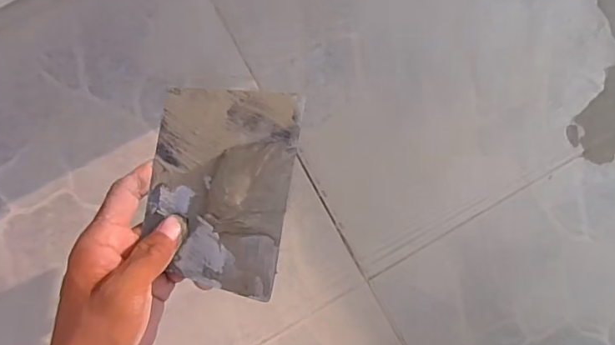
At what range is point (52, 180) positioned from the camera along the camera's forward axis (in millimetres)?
466

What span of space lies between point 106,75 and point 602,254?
57.4 cm

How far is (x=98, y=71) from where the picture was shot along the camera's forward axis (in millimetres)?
472

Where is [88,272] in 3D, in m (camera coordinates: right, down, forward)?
(-0.130, 0.060, 0.290)

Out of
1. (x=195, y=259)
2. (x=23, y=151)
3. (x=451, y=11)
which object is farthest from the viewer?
(x=451, y=11)

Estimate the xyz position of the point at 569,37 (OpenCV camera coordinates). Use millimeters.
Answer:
(293, -152, 531)

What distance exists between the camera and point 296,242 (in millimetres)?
509

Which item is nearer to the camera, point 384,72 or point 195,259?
point 195,259

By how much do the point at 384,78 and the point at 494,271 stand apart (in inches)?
9.78

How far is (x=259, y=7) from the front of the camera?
492 mm

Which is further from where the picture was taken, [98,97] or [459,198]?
[459,198]

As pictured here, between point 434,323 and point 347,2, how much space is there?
1.185 ft

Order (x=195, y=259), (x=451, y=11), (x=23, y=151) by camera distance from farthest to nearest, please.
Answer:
(x=451, y=11) > (x=23, y=151) > (x=195, y=259)

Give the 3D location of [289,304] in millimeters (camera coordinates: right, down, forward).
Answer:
(-18, 140, 511)

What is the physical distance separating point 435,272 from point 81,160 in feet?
1.269

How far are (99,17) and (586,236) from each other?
1.878 feet

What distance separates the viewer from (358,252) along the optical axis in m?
0.520

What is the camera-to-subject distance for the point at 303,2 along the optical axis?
493 mm

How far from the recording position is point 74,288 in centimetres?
28.6

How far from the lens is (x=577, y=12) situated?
530 millimetres

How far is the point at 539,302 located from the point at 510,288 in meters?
0.039

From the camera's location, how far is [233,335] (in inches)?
19.88

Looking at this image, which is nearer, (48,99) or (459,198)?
(48,99)
